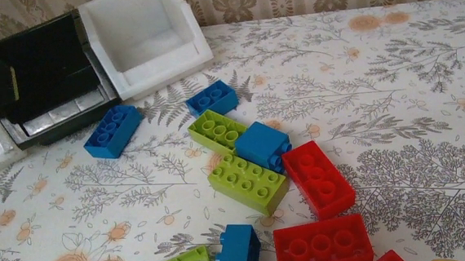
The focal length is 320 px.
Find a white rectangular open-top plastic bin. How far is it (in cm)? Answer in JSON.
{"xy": [139, 35], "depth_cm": 48.8}
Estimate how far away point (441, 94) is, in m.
0.313
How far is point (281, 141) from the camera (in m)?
0.273
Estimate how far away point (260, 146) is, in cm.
27.4
